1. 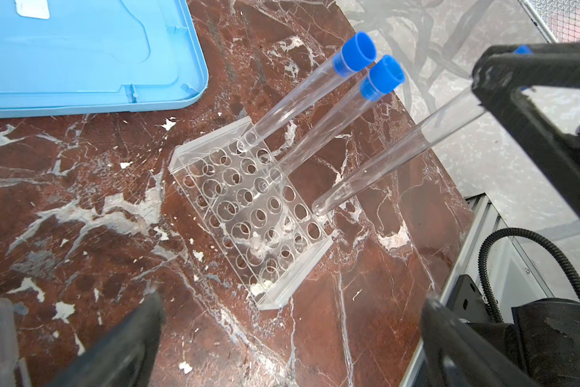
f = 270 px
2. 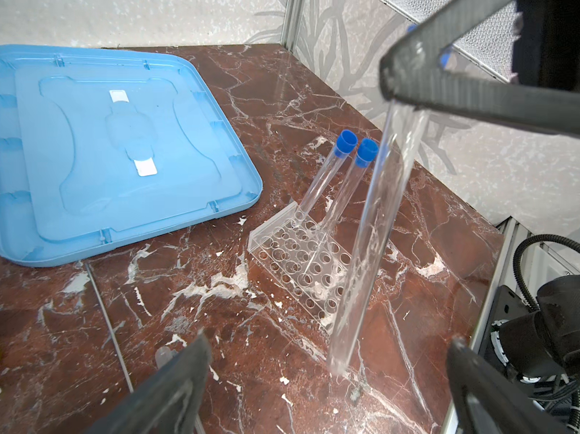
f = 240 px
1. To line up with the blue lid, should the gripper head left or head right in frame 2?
left
